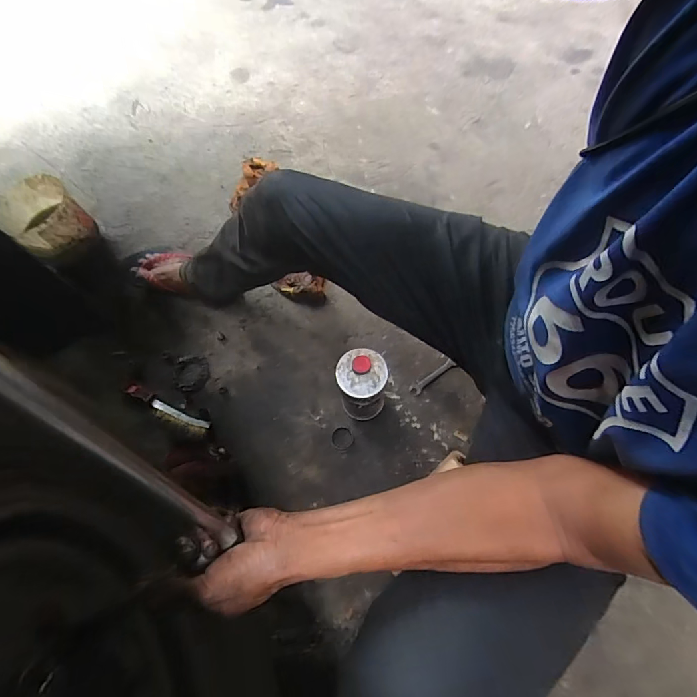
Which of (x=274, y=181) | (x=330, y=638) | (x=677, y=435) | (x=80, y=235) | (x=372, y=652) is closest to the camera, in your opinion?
(x=677, y=435)

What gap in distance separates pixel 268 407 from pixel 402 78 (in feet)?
3.331

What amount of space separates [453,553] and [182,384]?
683 mm

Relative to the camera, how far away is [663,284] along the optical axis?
0.214 metres

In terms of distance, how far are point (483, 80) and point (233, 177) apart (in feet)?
2.519

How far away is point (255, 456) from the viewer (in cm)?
78.3

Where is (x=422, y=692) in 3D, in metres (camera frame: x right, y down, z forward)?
(0.054, 0.251, 0.295)

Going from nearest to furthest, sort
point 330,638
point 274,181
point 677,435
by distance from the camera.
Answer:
point 677,435, point 274,181, point 330,638

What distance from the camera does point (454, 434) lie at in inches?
31.13

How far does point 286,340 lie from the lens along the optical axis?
34.84 inches

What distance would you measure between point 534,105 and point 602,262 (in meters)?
1.146

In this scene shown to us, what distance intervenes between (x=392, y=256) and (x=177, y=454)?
572 mm

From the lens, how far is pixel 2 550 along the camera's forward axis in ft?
1.150

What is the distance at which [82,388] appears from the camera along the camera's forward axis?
790 millimetres

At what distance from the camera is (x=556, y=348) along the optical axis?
0.969 feet

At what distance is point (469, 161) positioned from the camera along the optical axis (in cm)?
105.0

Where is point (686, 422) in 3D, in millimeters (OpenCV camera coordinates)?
(178, 39, 213)

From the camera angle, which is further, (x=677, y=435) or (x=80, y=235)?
(x=80, y=235)

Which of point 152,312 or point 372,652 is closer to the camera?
point 372,652

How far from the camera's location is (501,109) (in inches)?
43.87

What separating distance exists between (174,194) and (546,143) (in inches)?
38.40

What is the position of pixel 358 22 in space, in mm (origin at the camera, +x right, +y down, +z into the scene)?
(29, -982, 1220)

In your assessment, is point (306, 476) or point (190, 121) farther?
point (190, 121)
